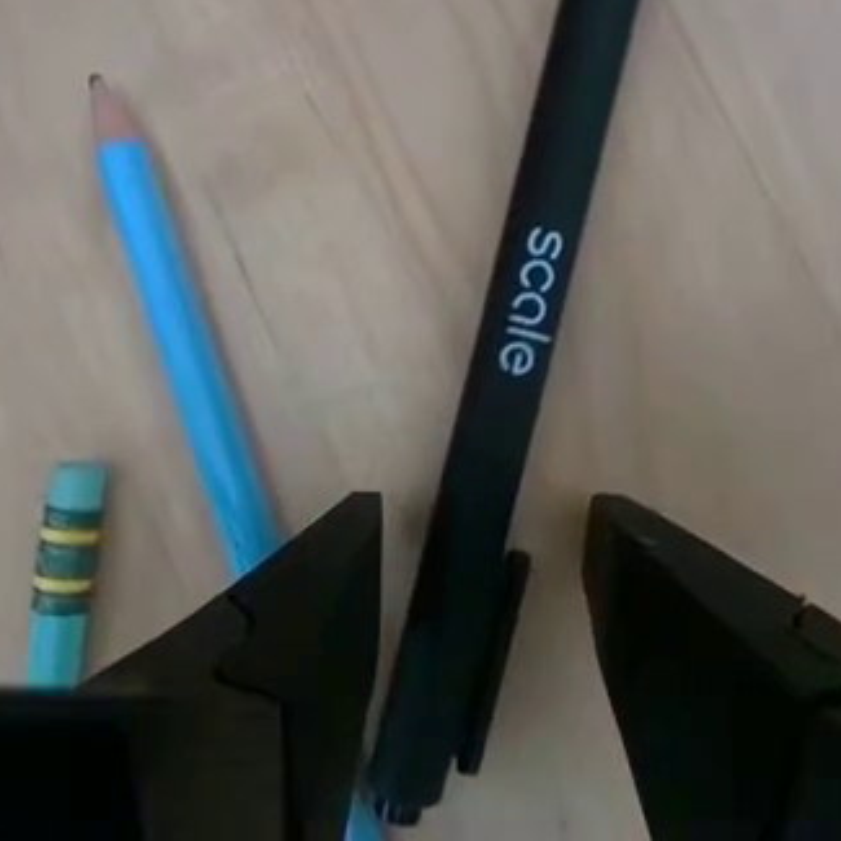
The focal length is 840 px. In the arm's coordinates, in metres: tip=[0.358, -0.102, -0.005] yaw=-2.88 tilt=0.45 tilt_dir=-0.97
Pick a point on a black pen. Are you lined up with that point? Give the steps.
Black pen: pixel (518, 335)
Going straight down, the gripper lands at: (486, 529)
Gap right in the picture ≈ 0.005 m
Gap up in the picture ≈ 0.025 m
Picture right, in the arm's axes = (cos(yaw), sin(yaw)) = (cos(-2.88), sin(-2.88)) = (-0.966, -0.259)
Picture up, in the arm's axes = (-sin(yaw), cos(yaw)) = (0.259, -0.966)
Move = gap right × picture right + gap up × picture up = 0.005 × (-0.966, -0.259) + 0.025 × (0.259, -0.966) = (0.002, -0.025) m
New position = tip + move = (0.358, -0.102) + (0.002, -0.025) = (0.360, -0.127) m
Length of the move = √(0.002² + (-0.025)²) = 0.025 m
Lined up (within 0.02 m)? 0.025 ≥ 0.02, so no
